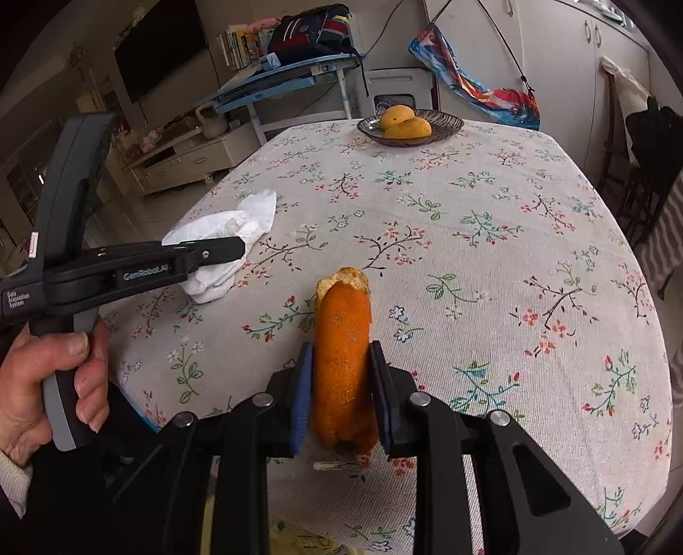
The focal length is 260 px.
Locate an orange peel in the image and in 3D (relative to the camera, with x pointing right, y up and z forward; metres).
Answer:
(343, 349), at (0.001, -0.026, 0.106)

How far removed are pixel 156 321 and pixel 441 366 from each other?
20.3cm

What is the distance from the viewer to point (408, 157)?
0.265 meters

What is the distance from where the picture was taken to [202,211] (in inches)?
11.07

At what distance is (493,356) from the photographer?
0.355ft

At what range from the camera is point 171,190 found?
181.1 centimetres

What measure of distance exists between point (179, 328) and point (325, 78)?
3.854ft

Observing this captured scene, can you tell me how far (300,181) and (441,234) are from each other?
170 mm

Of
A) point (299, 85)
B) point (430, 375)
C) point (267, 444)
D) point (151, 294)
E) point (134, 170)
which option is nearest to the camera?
point (267, 444)

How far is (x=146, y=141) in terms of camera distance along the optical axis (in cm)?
147.6

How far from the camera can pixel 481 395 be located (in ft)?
0.321

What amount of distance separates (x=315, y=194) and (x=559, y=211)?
230 mm

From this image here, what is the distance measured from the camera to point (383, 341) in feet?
0.425

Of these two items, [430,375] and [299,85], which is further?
[299,85]

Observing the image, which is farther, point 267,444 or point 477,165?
point 477,165

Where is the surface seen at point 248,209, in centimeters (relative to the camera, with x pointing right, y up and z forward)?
(-7.6, 6.3, 20.1)

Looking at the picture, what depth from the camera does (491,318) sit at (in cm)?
12.3

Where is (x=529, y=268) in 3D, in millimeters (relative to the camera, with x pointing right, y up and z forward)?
(120, 12, 136)
